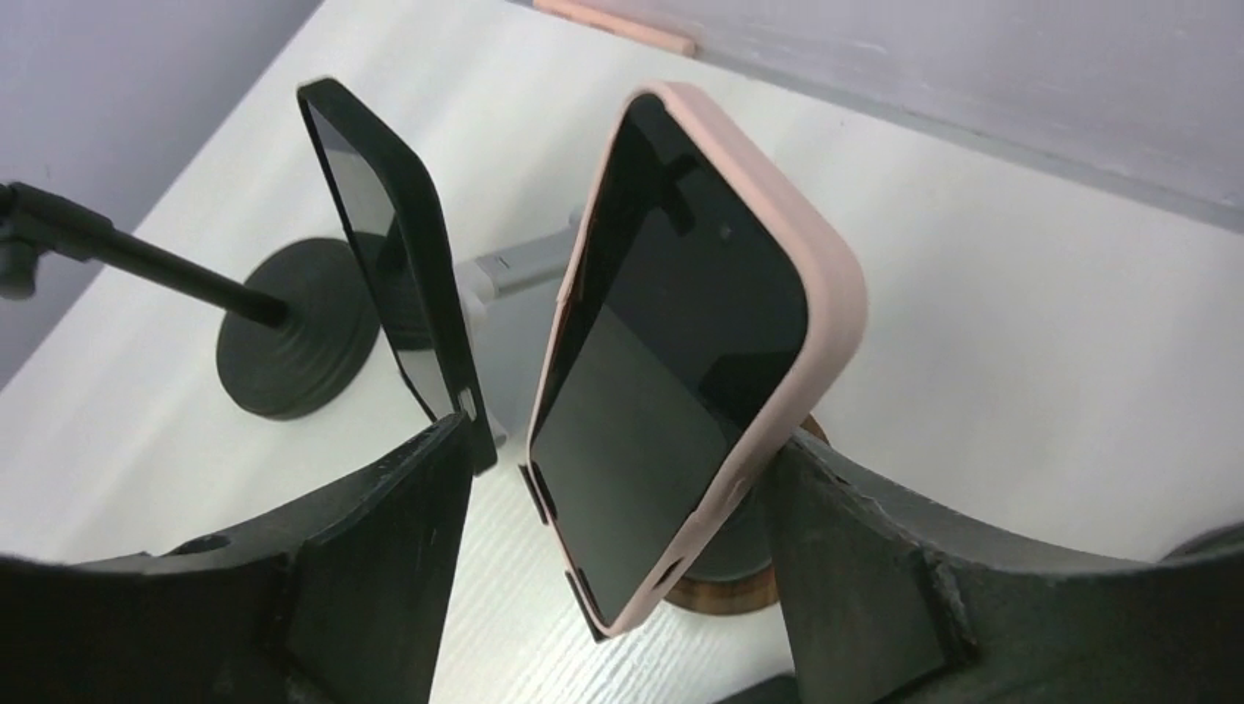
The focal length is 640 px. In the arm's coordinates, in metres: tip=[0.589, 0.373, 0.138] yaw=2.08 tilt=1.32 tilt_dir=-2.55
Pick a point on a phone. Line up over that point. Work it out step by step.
Phone: at (706, 336)
Spot straight below the gripper: (626, 438)
Error right in the picture ≈ 0.028 m
Error up in the picture ≈ 0.009 m
Picture right, in the arm's axes = (cos(yaw), sin(yaw)) = (cos(2.08), sin(2.08)) = (-0.487, 0.873)
Picture up, in the arm's axes = (-sin(yaw), cos(yaw)) = (-0.873, -0.487)
Move = error right × picture right + error up × picture up = 0.028 × (-0.487, 0.873) + 0.009 × (-0.873, -0.487) = (-0.021, 0.020) m
Target = tip + move = (0.589, 0.373) + (-0.021, 0.020) = (0.568, 0.393) m
Distance to move = √((-0.021)² + 0.020²) = 0.029 m
Already lined up (within 0.02 m)? 0.029 ≥ 0.02, so no
